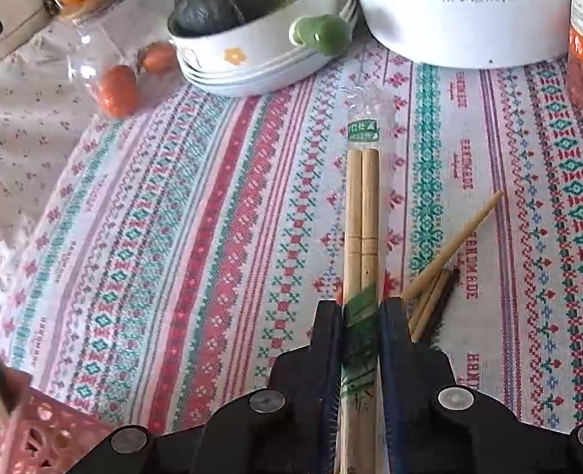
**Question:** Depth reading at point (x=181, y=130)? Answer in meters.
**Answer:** 0.387

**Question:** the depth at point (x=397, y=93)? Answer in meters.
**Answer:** 0.320

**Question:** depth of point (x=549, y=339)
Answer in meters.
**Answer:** 0.192

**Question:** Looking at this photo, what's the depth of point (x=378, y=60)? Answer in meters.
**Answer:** 0.350

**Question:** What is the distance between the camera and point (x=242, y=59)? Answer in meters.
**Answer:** 0.328

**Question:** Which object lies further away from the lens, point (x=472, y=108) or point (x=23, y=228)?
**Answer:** point (x=23, y=228)

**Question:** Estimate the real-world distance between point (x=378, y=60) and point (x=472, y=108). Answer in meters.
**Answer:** 0.101

